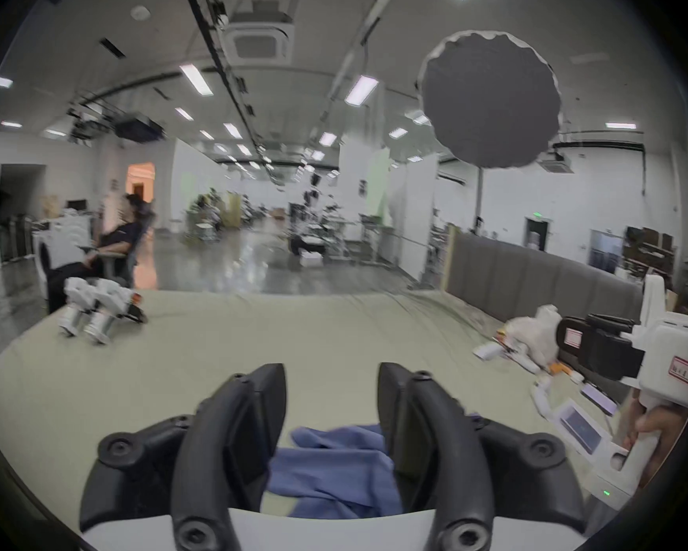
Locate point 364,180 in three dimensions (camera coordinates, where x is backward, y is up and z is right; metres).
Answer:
(-5.708, 2.571, 0.566)

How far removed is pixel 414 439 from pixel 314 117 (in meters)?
7.87

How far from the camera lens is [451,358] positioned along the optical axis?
61.6 centimetres

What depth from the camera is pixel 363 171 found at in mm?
5670

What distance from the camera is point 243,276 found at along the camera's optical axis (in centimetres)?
277.1

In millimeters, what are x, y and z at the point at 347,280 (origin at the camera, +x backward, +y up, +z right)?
(-2986, -71, 48)

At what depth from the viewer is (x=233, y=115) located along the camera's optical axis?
5.12 meters

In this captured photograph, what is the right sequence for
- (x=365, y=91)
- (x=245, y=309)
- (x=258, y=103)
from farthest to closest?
(x=258, y=103) > (x=365, y=91) > (x=245, y=309)

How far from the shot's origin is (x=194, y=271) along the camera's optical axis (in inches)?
107.48

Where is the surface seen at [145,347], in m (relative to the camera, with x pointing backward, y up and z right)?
(-0.455, -0.216, -0.573)

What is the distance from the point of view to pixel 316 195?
3907mm

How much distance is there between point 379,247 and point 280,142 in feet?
17.83

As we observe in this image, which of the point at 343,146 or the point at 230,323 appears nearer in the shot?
the point at 230,323

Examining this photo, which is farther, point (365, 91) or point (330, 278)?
point (365, 91)

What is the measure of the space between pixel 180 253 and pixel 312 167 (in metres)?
4.97

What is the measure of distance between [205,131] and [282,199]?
3.74 m

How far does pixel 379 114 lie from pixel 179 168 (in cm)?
594.1

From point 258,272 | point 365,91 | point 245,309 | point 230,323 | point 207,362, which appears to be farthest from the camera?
point 365,91

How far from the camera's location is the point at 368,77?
9.530ft

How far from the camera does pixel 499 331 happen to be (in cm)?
74.6

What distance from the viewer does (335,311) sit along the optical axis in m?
0.90

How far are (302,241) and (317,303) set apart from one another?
313.1 cm

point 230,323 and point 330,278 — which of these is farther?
point 330,278
